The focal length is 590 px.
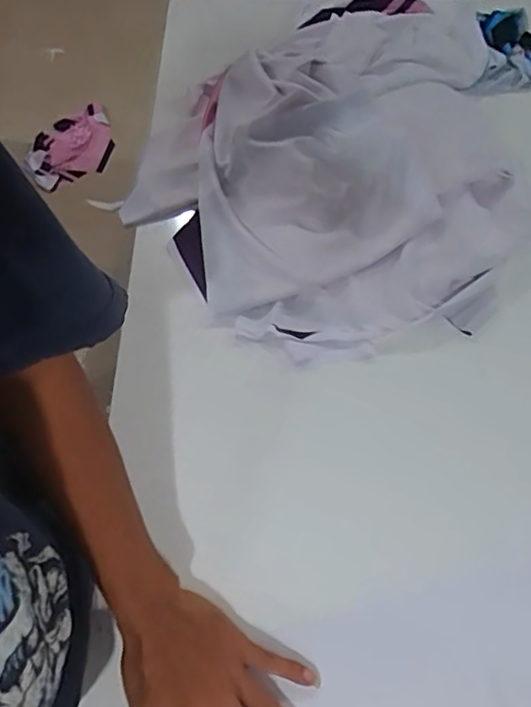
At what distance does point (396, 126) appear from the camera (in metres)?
0.743

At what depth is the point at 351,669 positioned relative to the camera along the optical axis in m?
0.525

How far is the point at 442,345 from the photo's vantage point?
2.209ft

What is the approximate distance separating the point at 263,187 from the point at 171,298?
185 mm

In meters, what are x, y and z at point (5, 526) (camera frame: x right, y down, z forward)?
(-0.165, 0.109, 0.382)

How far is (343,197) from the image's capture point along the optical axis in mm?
737

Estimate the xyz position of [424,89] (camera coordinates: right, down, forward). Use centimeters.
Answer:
(22.4, -37.3, 81.1)

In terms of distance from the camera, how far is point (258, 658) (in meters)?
0.505

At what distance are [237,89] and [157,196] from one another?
0.207 m

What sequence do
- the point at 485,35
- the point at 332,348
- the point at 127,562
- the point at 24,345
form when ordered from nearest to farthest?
1. the point at 24,345
2. the point at 127,562
3. the point at 332,348
4. the point at 485,35

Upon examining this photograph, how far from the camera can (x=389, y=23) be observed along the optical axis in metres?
0.937

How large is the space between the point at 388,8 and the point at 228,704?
3.632ft

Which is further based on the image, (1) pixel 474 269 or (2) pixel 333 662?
(1) pixel 474 269

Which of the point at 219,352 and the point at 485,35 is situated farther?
the point at 485,35

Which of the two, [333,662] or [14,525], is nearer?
[14,525]

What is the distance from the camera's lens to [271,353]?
26.43 inches

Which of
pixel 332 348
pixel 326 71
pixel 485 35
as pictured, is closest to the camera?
pixel 332 348

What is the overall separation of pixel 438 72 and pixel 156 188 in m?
0.447

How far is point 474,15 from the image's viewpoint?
94.0cm

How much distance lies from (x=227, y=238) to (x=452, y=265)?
278 mm

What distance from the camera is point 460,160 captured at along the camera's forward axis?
750 mm

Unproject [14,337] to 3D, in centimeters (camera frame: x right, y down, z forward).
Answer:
(-15.3, -1.1, 35.9)

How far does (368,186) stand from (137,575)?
51.1cm
